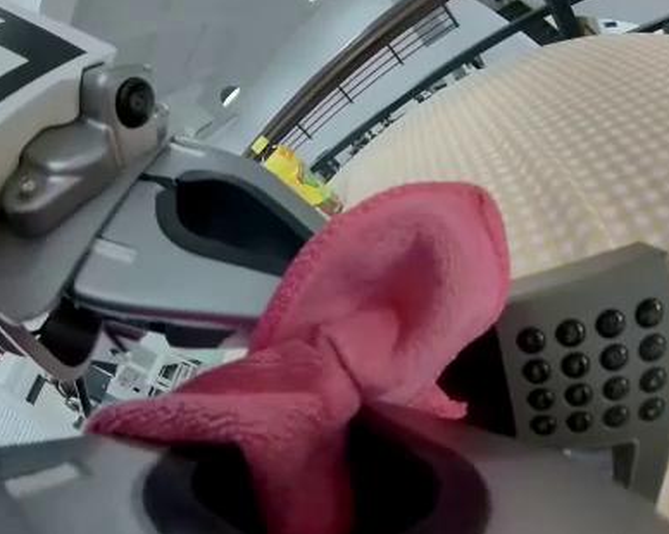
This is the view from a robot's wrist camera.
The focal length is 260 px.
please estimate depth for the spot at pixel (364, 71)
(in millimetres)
5354 millimetres.
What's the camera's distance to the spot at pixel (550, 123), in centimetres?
23.9 centimetres.
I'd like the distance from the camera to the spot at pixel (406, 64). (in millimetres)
5132 millimetres.
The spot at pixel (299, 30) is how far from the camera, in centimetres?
474.5 centimetres.
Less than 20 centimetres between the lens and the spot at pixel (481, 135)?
No.
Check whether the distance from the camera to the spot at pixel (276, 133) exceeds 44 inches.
No.
